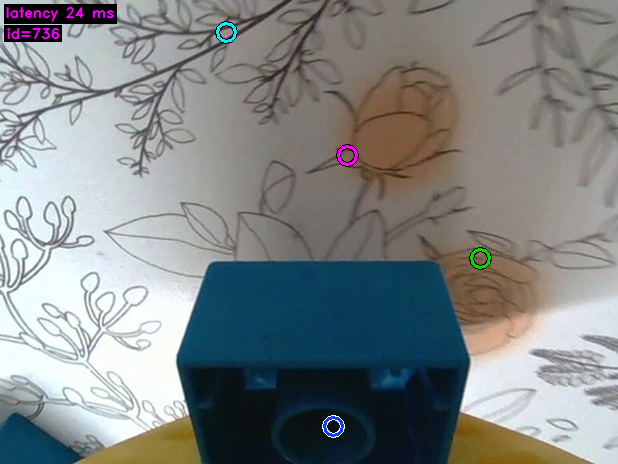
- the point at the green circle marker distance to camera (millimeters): 97
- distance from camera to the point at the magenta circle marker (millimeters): 90
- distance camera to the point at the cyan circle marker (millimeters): 82
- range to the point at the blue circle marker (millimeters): 68
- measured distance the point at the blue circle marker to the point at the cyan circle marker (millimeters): 62
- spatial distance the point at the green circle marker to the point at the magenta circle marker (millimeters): 33
